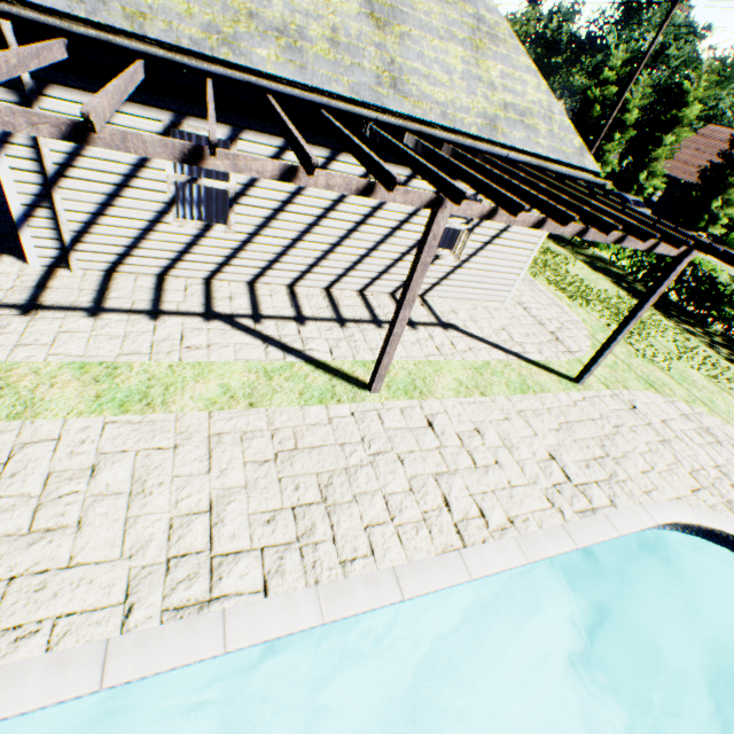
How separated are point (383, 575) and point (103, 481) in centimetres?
305

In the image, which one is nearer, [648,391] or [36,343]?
[36,343]

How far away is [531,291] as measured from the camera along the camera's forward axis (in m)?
11.3

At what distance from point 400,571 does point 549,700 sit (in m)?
4.48

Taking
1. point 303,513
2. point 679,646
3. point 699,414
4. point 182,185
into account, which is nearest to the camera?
point 303,513

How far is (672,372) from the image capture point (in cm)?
953

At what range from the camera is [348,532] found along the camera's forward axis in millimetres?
4055

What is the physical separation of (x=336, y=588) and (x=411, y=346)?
4.59 m

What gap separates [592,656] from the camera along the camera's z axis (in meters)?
6.54

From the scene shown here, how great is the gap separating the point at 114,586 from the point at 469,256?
846 centimetres

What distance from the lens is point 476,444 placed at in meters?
5.62

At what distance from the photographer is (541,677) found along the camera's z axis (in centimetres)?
603

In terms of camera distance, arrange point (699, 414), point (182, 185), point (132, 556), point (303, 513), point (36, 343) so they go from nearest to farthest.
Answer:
1. point (132, 556)
2. point (303, 513)
3. point (36, 343)
4. point (182, 185)
5. point (699, 414)

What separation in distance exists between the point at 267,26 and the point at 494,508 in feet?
24.3

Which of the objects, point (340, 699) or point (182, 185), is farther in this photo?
point (182, 185)

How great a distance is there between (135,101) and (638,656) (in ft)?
40.6

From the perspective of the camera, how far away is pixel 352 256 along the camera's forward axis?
772cm

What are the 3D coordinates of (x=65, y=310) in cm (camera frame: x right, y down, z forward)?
(-451, -85, 550)

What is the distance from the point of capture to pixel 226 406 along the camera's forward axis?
16.2 ft

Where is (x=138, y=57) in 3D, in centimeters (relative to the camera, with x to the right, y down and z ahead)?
(-285, -385, 457)

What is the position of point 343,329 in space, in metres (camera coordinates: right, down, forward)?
(-0.45, -0.71, 7.04)

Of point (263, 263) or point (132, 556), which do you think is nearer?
point (132, 556)

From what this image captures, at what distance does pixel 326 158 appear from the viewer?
6.32 meters
